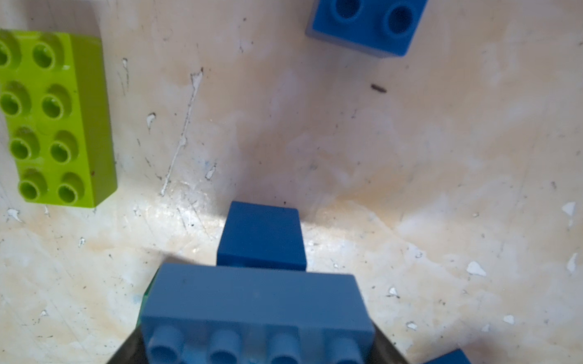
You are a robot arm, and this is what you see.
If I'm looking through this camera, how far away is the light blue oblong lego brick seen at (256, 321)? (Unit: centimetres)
7.5
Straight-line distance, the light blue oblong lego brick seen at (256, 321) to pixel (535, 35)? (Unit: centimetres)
13.5
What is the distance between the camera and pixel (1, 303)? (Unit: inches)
5.6
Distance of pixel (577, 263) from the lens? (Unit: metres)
0.151
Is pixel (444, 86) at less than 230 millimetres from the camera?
Yes
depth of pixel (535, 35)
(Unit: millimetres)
114
